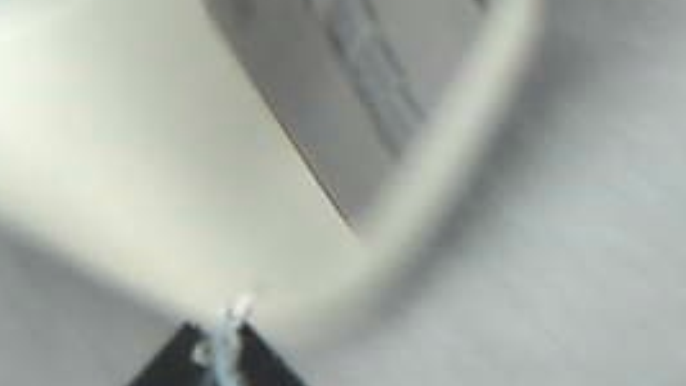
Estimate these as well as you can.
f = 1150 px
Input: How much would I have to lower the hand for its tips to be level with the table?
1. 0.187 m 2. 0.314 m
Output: 1.
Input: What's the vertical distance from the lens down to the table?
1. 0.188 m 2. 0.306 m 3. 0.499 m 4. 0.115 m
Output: 2.
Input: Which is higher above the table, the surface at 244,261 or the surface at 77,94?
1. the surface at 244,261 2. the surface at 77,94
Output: 2.
